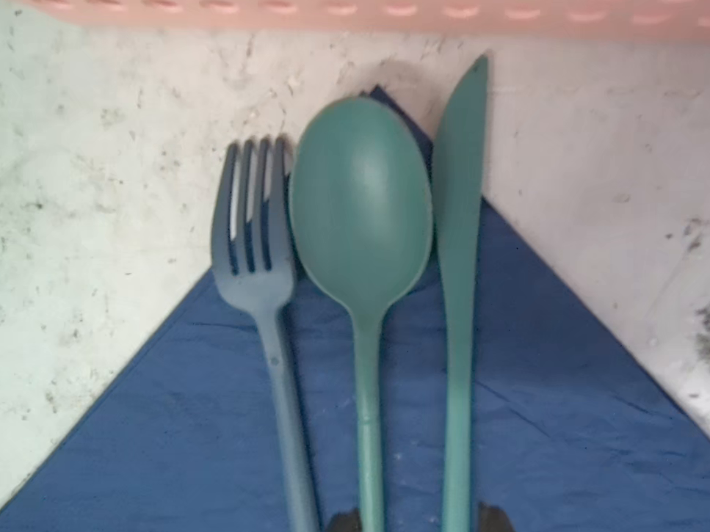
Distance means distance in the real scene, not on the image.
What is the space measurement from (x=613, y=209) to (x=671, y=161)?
0.020 metres

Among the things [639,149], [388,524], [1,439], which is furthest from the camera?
[1,439]

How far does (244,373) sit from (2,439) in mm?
88

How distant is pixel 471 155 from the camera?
0.444ft

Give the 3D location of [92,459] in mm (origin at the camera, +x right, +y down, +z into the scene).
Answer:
(-82, 58, 171)

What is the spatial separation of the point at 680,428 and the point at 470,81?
0.357ft

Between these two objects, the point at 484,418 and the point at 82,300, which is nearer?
the point at 484,418

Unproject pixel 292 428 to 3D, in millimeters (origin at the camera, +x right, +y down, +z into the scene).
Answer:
(-17, 45, 151)

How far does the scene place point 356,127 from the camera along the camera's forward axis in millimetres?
127

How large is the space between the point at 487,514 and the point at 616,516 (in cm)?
7.6

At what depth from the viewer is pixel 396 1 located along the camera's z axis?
11.2 centimetres

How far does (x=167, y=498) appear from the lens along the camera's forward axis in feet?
0.546

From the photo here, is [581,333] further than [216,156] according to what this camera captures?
No

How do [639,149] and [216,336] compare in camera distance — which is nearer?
[639,149]

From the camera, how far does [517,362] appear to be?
0.140 meters

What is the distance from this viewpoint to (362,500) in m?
0.147

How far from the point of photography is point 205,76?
0.154 m

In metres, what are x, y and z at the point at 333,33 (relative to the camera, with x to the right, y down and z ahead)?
(-0.005, -0.063, 0.144)

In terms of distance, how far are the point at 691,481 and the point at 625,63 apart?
11.2cm

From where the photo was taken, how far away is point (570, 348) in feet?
0.447

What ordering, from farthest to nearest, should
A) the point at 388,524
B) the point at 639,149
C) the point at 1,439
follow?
the point at 1,439 > the point at 388,524 > the point at 639,149

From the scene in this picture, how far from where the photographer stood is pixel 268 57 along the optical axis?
149 mm

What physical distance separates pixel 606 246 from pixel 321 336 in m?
0.086
